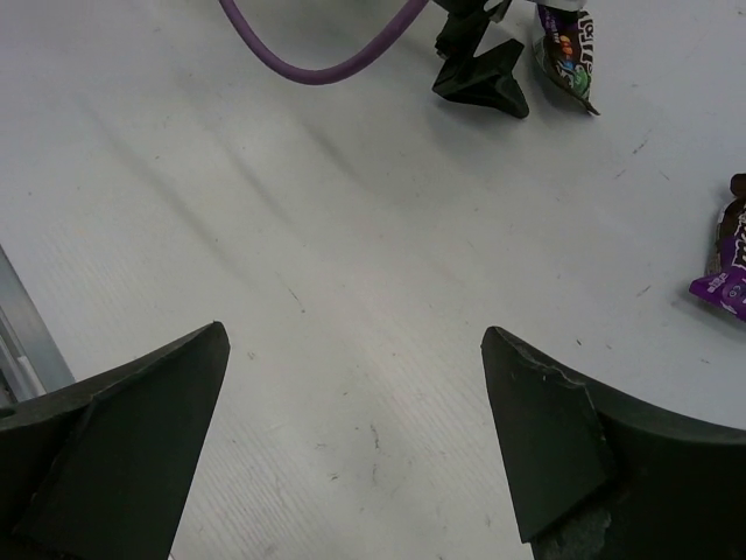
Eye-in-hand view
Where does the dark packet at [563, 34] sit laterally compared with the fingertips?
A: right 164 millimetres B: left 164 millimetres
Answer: A
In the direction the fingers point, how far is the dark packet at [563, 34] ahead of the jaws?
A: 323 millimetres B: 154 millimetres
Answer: A
